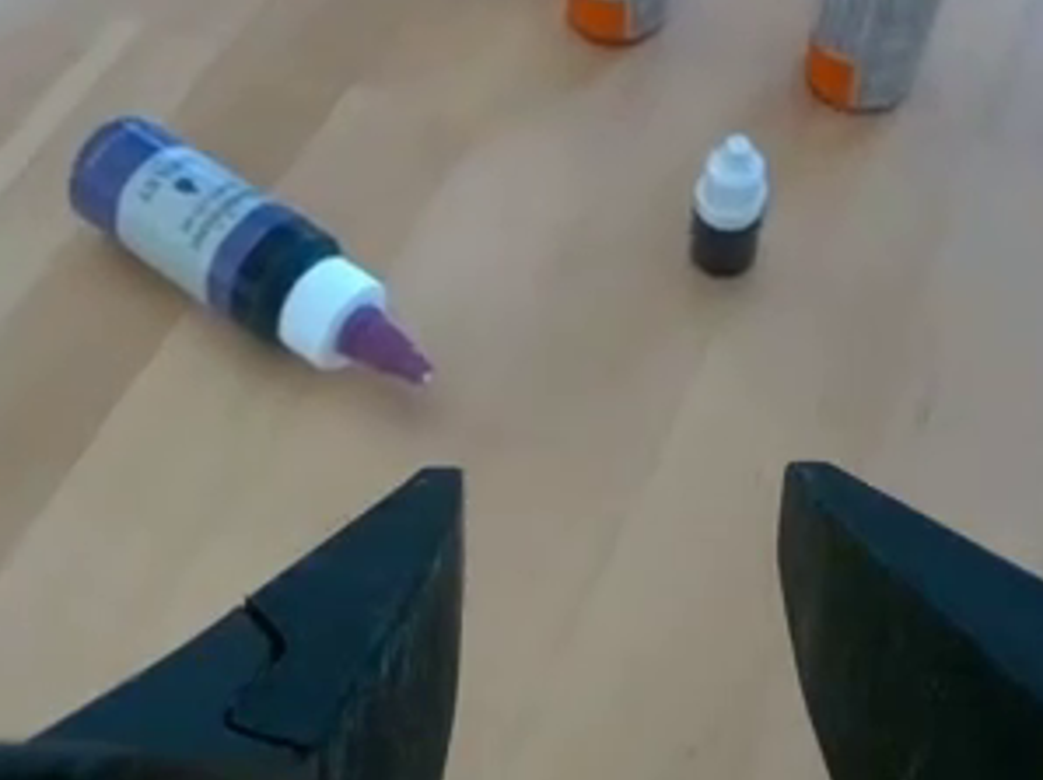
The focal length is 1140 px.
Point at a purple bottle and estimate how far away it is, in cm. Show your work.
Pixel: (232, 257)
Endpoints: (221, 317), (290, 208)
Size in the image = sqrt((290 - 221)^2 + (317 - 208)^2) = 129 px
Actual size ≈ 3.5 cm
Depth = focal length * actual size / size in the image = 1140 * 3.5 / 129 = 30.9 cm
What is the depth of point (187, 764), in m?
0.041
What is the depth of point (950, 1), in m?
0.374
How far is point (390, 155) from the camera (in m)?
0.356
